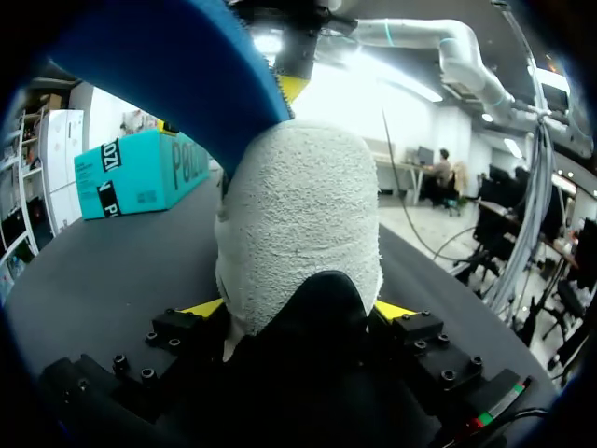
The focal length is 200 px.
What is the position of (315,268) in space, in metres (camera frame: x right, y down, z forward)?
(0.005, 0.013, 0.065)

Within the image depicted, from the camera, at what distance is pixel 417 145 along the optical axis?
3544 mm

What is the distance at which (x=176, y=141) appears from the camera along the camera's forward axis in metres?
0.331

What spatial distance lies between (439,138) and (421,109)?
89.1 cm

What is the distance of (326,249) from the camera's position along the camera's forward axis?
2.57 inches

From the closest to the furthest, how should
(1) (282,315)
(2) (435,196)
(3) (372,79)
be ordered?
(1) (282,315)
(3) (372,79)
(2) (435,196)

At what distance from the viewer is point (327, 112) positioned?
2893 mm

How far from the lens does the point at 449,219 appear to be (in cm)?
273.5

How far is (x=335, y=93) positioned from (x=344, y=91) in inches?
7.55

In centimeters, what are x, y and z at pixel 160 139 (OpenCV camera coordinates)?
(-24.7, -16.0, 26.1)

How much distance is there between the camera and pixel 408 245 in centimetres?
23.8

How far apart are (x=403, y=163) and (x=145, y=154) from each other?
4056 millimetres

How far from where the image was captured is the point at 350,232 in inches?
2.65

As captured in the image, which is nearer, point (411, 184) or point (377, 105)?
point (377, 105)

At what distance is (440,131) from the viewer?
11.287 feet

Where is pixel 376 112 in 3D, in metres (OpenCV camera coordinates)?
(1.455, -2.204, 3.054)

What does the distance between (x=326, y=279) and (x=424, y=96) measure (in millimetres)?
5132

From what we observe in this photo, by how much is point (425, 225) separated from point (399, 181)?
60.82 inches

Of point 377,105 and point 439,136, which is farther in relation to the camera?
point 439,136

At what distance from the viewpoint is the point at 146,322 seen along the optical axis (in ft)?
0.336

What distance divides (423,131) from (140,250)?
4.979 meters

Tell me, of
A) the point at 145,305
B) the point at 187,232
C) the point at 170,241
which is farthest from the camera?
the point at 187,232

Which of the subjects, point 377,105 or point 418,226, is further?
point 377,105
